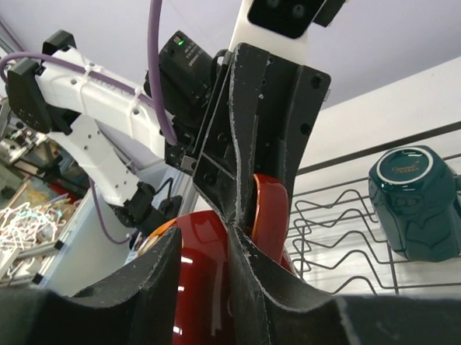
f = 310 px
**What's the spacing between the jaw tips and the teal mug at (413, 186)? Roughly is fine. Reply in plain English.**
Something like 9 inches.

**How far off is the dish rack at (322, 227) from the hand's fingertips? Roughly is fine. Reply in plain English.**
It measures 14 inches.

